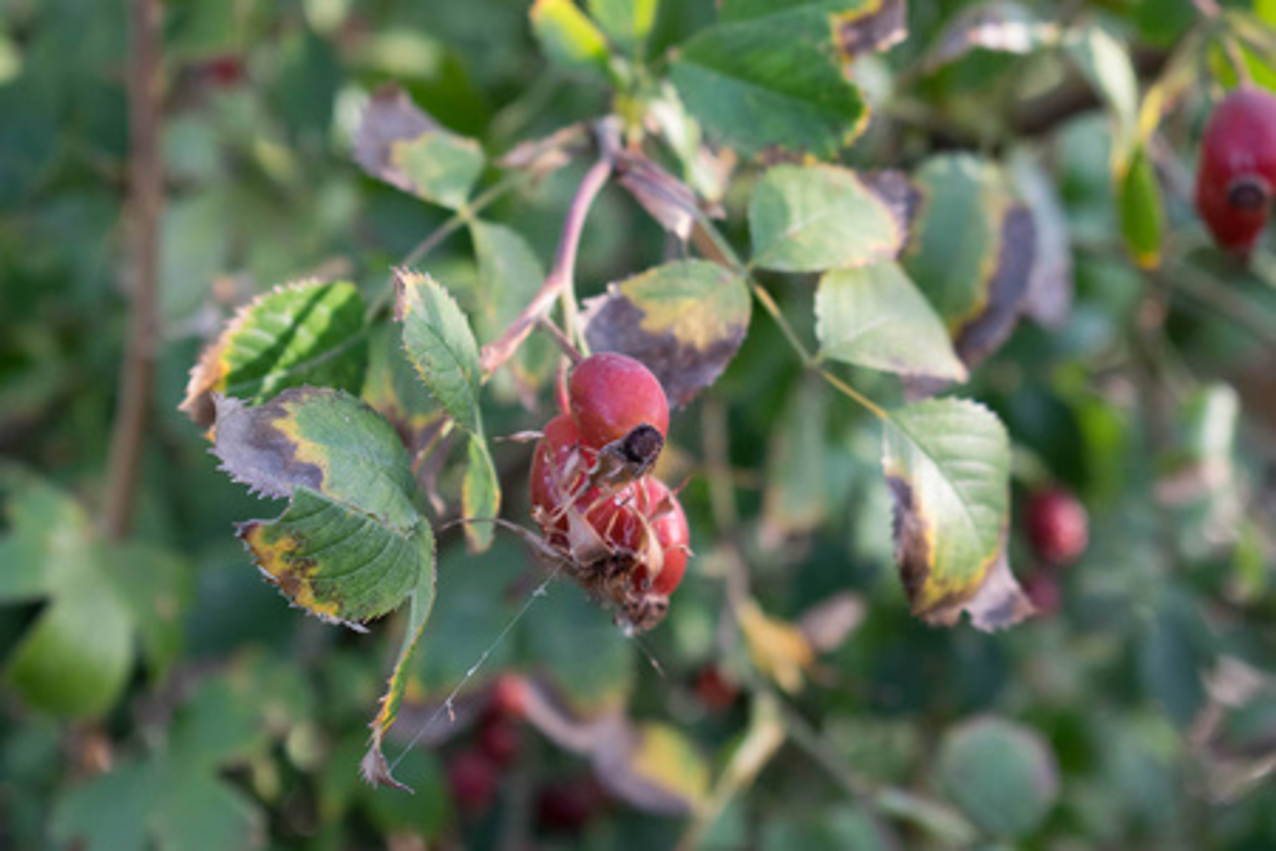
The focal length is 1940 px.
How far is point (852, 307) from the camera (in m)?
0.218
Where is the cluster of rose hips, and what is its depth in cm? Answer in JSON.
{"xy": [611, 492], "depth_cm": 17.5}
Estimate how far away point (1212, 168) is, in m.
0.234
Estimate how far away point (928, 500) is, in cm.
20.5
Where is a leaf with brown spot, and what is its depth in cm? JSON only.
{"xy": [951, 512], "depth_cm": 20.6}
